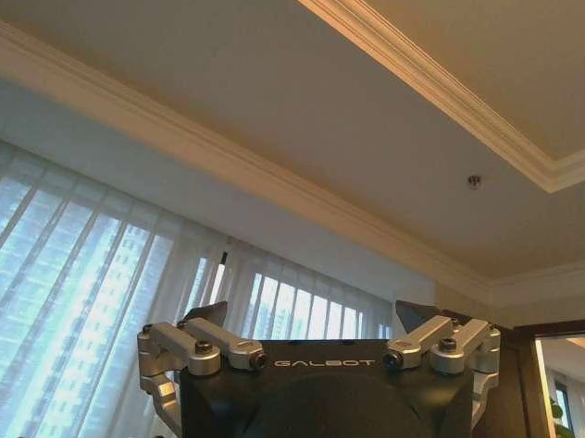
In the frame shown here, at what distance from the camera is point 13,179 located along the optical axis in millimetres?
2255

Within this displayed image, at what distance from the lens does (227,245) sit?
2929mm

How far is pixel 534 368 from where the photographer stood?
2.459 metres

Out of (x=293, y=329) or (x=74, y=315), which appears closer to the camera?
(x=74, y=315)

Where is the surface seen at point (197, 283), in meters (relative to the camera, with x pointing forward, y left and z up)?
(2.683, 0.703, -0.474)

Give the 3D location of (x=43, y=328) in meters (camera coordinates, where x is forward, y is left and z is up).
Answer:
(2.081, 1.443, -0.635)

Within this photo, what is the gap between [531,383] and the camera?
7.978 ft

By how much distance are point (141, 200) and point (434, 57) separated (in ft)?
6.927

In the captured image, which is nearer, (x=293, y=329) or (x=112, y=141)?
(x=112, y=141)

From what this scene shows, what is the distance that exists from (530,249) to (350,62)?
1842 mm

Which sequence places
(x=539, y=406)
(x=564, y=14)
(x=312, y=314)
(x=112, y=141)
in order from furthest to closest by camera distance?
(x=312, y=314)
(x=539, y=406)
(x=112, y=141)
(x=564, y=14)

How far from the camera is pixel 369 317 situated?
3.484 meters

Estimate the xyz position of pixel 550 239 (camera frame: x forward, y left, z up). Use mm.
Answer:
(2249, -1609, -130)

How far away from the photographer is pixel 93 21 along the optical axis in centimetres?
154.1

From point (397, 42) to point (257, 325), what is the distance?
2204mm

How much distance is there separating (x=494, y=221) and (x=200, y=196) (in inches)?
70.72

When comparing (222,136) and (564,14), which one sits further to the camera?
(222,136)

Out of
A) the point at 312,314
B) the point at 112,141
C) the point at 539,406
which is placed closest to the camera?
the point at 112,141

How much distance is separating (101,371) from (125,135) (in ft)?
4.645

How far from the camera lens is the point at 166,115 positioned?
1.906m

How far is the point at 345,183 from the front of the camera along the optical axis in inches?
85.63

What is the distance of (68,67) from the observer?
1733 mm

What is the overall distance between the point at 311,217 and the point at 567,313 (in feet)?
5.966
